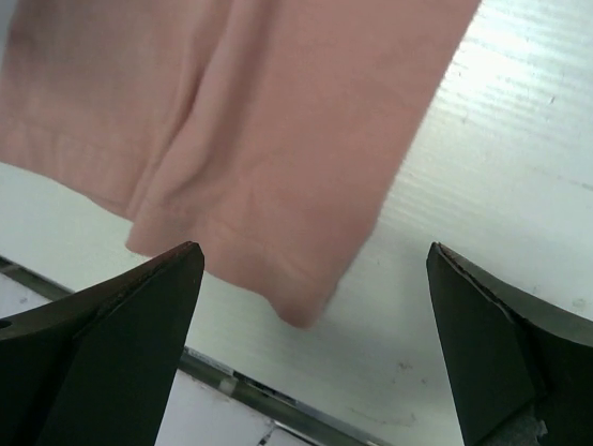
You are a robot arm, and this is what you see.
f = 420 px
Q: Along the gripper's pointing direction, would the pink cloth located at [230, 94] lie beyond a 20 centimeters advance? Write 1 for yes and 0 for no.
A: 0
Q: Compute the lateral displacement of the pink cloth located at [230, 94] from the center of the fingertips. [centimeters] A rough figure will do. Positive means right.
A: -4
